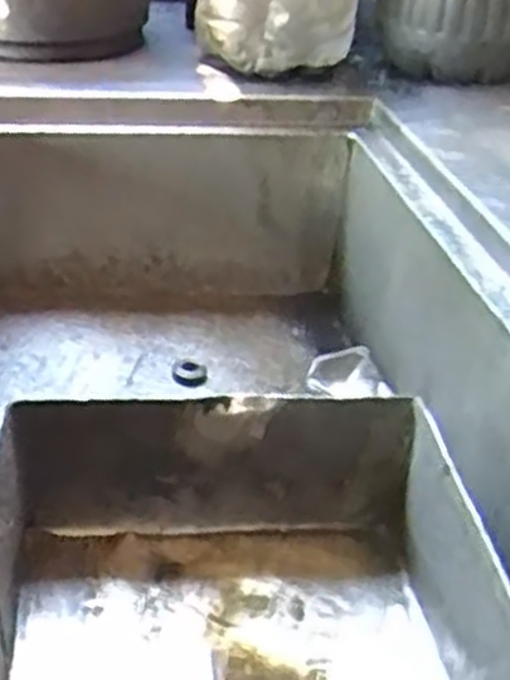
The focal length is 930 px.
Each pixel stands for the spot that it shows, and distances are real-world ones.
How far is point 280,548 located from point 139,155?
0.429 metres

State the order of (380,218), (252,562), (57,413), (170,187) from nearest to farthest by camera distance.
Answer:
(57,413), (252,562), (380,218), (170,187)

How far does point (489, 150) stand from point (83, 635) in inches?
20.85

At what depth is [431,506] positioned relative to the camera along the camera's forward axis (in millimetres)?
584

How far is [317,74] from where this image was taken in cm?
97.6

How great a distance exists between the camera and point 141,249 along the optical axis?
3.172 feet

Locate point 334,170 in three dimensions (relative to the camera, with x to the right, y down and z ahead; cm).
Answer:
(8.2, -17.7, 97.4)

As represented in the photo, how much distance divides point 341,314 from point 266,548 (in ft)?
1.154

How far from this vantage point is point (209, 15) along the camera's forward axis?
975 mm

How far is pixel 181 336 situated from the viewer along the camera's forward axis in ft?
2.962

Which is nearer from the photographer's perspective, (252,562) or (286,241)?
(252,562)

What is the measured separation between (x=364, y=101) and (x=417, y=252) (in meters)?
0.220

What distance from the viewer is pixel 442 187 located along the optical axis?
30.44 inches

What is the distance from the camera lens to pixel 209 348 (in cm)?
88.7

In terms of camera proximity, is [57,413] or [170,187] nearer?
[57,413]

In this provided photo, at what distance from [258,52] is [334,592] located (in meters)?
0.572

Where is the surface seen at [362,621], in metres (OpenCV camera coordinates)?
(0.069, 0.183, 0.626)

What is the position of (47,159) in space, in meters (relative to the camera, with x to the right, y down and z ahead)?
(-0.204, -0.177, 0.892)

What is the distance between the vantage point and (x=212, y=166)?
0.939 metres

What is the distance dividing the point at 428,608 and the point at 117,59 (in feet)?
2.169

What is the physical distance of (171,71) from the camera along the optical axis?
0.968 metres

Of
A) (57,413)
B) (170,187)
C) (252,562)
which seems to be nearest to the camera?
(57,413)
